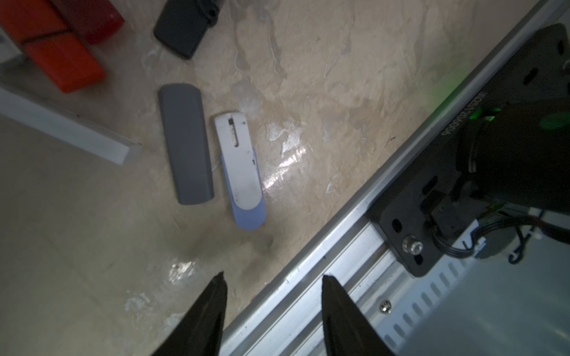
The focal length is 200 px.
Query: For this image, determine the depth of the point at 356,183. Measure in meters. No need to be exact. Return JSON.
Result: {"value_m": 0.13}
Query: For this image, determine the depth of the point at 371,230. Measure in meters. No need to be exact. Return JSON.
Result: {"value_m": 0.14}
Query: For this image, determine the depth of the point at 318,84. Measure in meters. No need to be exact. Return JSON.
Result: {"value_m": 0.11}
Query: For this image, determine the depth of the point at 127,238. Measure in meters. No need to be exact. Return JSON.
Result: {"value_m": 0.10}
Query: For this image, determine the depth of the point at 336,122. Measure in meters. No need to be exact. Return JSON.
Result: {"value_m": 0.12}
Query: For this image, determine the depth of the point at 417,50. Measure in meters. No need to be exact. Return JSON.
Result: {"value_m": 0.13}
